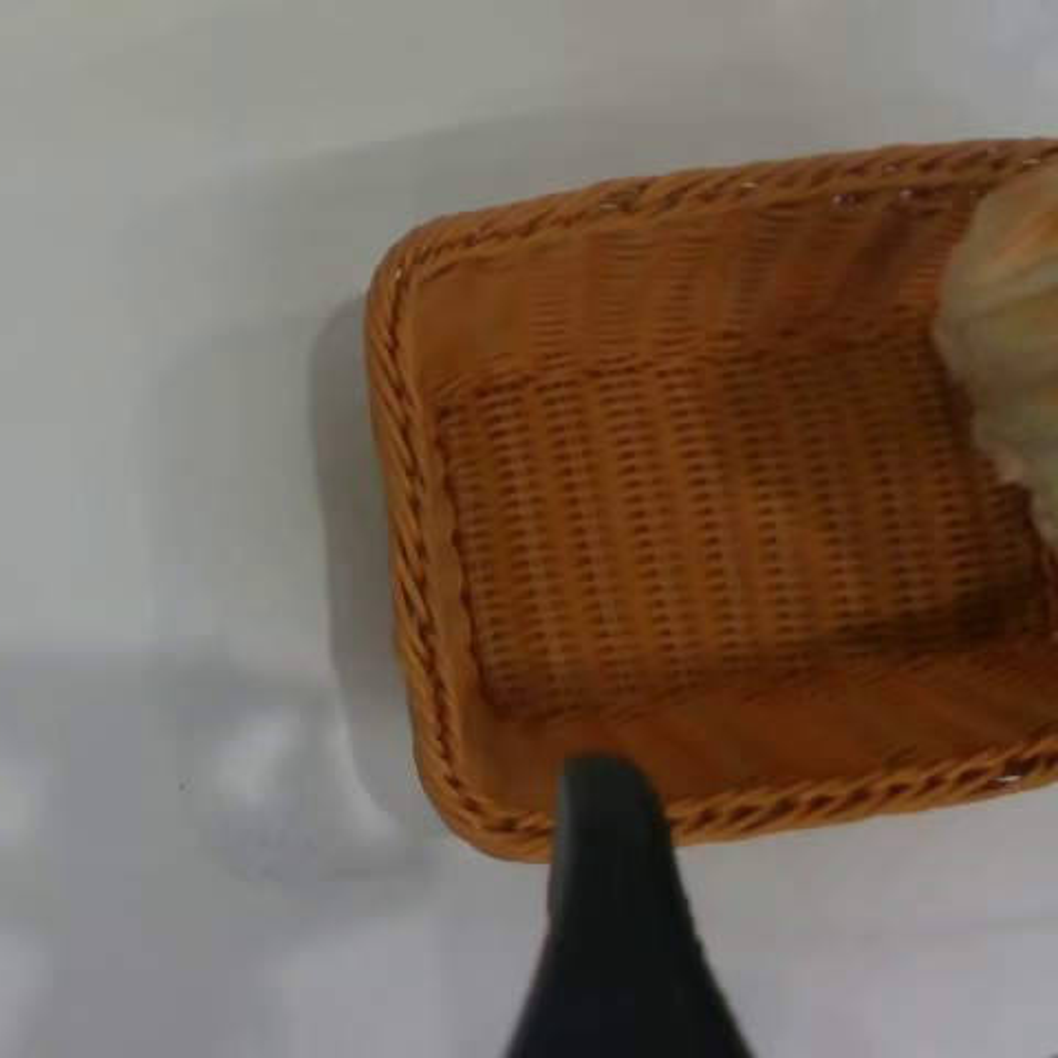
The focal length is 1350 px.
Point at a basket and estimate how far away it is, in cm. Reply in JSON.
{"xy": [708, 541], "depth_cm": 50.9}
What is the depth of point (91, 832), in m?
0.475
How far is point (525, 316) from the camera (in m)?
0.483
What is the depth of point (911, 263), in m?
0.500
